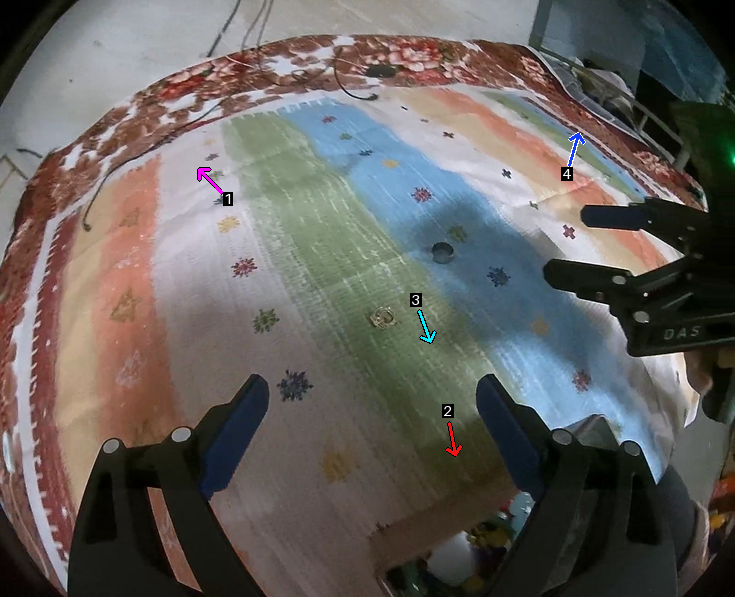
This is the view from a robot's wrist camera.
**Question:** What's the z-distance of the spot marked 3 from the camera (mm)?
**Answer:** 198mm

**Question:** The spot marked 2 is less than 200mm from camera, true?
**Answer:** Yes

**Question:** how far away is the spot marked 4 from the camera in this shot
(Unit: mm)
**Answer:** 516mm

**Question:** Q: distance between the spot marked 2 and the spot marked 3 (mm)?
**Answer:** 82mm

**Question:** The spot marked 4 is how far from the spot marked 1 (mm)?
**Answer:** 882mm

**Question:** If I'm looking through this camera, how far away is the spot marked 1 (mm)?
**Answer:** 300mm

